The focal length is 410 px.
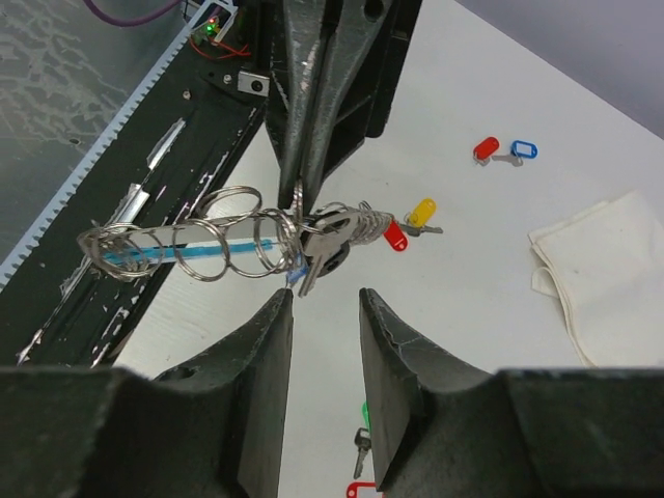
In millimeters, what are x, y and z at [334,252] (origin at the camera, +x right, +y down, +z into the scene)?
(1, 1, 159)

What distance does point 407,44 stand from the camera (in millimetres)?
187

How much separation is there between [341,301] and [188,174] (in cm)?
23.0

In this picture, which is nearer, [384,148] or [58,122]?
[58,122]

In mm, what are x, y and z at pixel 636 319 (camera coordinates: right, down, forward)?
(436, 98, 573)

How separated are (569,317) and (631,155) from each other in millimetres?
320

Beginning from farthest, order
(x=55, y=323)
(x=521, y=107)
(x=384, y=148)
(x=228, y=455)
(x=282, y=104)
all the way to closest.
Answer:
(x=521, y=107) > (x=384, y=148) > (x=55, y=323) > (x=282, y=104) > (x=228, y=455)

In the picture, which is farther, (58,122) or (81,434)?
(58,122)

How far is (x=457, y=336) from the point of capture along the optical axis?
50.8 centimetres

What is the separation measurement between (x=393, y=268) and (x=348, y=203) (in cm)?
9.9

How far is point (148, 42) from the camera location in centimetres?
48.4

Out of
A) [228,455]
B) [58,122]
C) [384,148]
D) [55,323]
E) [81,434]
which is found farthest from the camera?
[384,148]

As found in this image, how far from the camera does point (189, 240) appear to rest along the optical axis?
0.482ft

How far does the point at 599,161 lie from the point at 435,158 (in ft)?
0.959

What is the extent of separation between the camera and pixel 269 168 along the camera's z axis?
49.3cm

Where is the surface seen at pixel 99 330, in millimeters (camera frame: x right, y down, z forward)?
(-235, 81, 405)

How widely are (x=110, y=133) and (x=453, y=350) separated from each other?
477 mm

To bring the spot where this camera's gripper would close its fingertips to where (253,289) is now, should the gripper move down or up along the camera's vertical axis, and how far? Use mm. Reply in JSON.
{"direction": "down", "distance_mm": 28}

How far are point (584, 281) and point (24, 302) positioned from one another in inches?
26.53

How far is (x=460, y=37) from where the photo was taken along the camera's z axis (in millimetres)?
619

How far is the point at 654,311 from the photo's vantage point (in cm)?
58.3

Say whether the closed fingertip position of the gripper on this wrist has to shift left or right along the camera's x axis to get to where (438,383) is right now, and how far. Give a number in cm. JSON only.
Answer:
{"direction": "right", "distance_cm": 1.9}

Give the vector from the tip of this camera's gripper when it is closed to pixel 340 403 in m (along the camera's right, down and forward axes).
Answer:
(0.012, 0.154, 0.304)

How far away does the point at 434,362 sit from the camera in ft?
0.268

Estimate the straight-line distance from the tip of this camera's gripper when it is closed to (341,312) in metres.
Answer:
0.332

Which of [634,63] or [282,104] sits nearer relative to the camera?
[282,104]

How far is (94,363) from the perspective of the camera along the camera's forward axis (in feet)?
1.306
